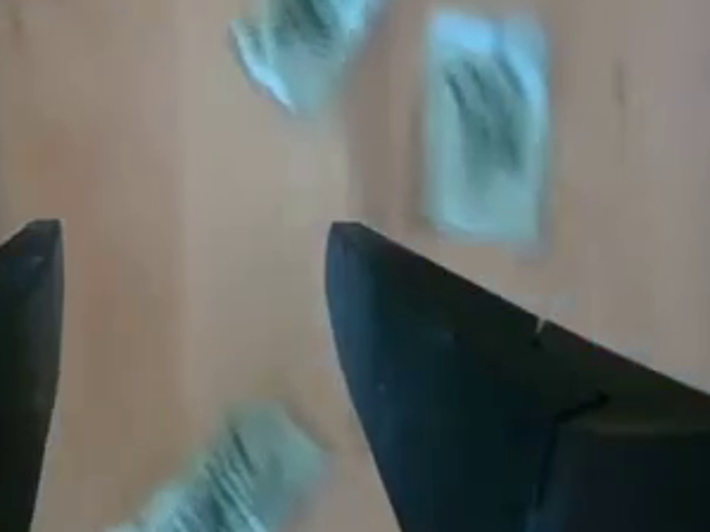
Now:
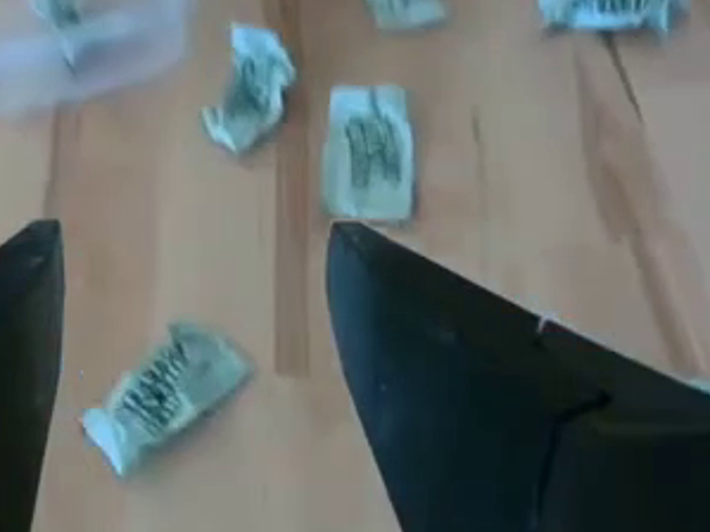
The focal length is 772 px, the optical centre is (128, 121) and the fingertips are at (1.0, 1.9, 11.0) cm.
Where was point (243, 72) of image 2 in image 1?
out of view
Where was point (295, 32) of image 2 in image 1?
out of view
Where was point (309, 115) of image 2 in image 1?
[393, 33]
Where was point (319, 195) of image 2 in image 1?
[413, 186]
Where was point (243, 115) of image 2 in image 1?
[301, 41]
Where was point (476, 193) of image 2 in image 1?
[610, 189]
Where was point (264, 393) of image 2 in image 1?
[344, 485]
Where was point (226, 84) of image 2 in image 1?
out of view
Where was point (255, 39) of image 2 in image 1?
out of view
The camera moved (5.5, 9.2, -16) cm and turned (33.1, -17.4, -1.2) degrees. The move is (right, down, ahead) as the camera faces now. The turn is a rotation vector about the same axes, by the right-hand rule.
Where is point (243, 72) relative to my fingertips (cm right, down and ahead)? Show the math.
In image 1: out of view, so can't triangulate
Depth ≈ 33.2 cm
Right of the camera = (x - centre x) × depth / focal length = (243 - 128) × 33.2 / 772 = 4.9 cm
Down from the camera = (y - centre y) × depth / focal length = (72 - 121) × 33.2 / 772 = -2.1 cm
Offset = (right, down, depth) - fingertips = (4.9, -2.1, 33.2) - (1.0, 1.9, 11.0) = (3.9, -4.0, 22.2) cm
Would closing now pinch that exact spot? no
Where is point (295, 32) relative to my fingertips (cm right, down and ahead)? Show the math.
In image 1: out of view, so can't triangulate
Depth ≈ 34.8 cm
Right of the camera = (x - centre x) × depth / focal length = (295 - 128) × 34.8 / 772 = 7.5 cm
Down from the camera = (y - centre y) × depth / focal length = (32 - 121) × 34.8 / 772 = -4.0 cm
Offset = (right, down, depth) - fingertips = (7.5, -4.0, 34.8) - (1.0, 1.9, 11.0) = (6.5, -5.9, 23.8) cm
Would closing now pinch that exact spot? no
